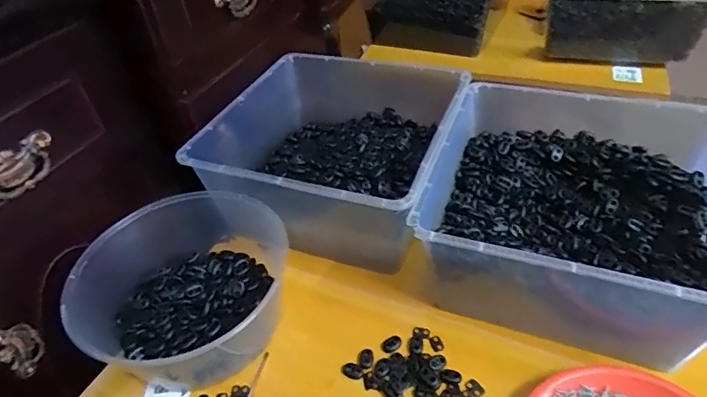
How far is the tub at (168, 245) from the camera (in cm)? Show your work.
Endpoints: (61, 294), (281, 293)
Actual size ≈ 25.8 cm
Size in the image = √((281 − 61)² + (294 − 293)²) = 220 px
Focal length ≈ 470 px
Distance = focal length × actual size ÷ size in the image = 470 × 25.8 ÷ 220 = 55.1 cm
